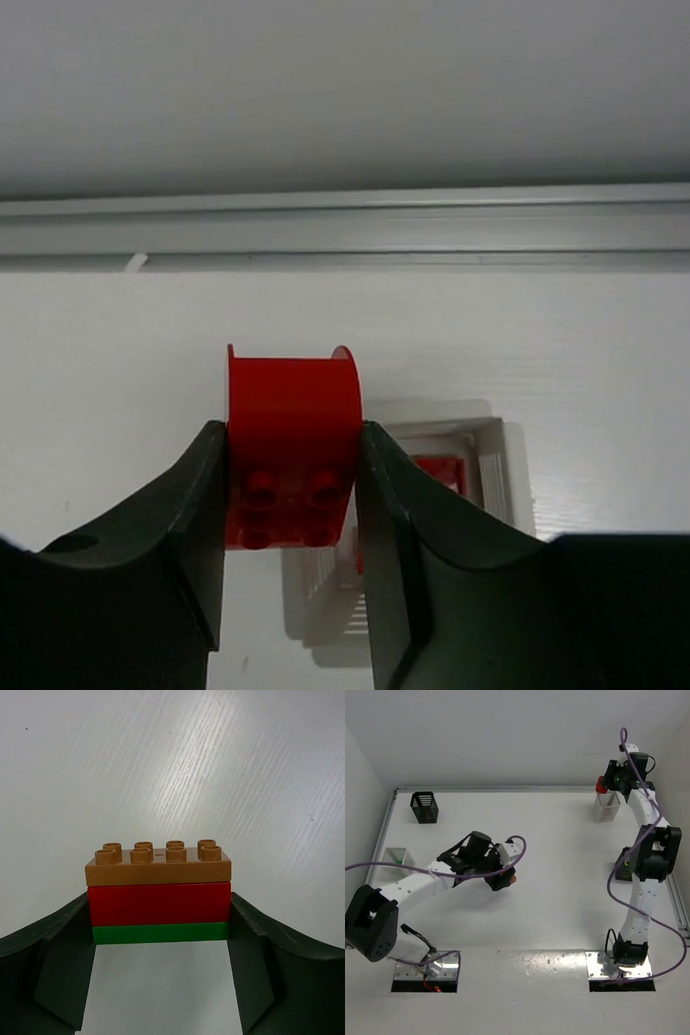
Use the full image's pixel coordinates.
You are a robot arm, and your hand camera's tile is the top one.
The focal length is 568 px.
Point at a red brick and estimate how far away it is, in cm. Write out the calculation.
Position in the image: (284, 394)
Endpoints: (292, 547), (295, 359)
Size in pixels = √((295 - 292)² + (547 - 359)²) = 188 px
Real size ≈ 4.9 cm
Distance from the camera = focal length × real size / size in pixels = 568 × 4.9 / 188 = 14.8 cm
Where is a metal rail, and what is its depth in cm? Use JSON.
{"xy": [295, 231], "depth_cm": 33.6}
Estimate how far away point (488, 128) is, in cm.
27.9
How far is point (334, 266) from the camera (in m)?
0.330
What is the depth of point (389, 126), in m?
0.283
